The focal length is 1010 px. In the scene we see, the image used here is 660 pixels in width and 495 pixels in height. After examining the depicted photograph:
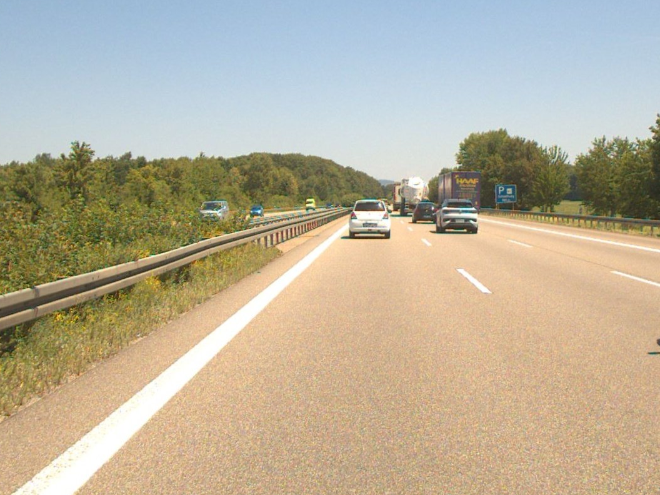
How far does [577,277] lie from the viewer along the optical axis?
20163 millimetres

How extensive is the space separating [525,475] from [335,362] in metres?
4.14

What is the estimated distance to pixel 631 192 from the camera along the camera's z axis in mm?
67911

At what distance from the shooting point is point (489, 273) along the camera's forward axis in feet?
70.6

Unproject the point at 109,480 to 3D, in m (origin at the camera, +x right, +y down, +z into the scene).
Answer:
(-1.21, 1.22, 5.74)

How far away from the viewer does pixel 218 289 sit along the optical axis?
17.0 metres

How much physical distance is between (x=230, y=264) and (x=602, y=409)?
1382cm

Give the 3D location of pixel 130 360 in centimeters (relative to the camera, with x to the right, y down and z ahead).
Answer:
(-191, 103, 993)

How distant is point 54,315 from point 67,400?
7.41 ft

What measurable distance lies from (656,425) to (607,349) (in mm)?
3688

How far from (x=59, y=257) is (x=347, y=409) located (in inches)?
202

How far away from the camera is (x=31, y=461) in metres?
6.16

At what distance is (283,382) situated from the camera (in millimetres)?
8628

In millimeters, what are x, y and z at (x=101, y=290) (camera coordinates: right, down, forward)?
(-2581, 456, 11703)

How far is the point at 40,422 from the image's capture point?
23.8 ft

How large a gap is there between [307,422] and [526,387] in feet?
7.13

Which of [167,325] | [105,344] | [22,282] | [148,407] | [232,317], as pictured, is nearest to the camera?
[148,407]

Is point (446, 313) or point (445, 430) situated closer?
point (445, 430)

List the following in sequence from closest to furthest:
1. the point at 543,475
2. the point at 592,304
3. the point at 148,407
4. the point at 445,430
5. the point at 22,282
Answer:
the point at 543,475
the point at 445,430
the point at 148,407
the point at 22,282
the point at 592,304

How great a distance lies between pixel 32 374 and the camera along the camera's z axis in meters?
8.58

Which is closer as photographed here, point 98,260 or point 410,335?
point 410,335

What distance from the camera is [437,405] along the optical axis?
776 cm
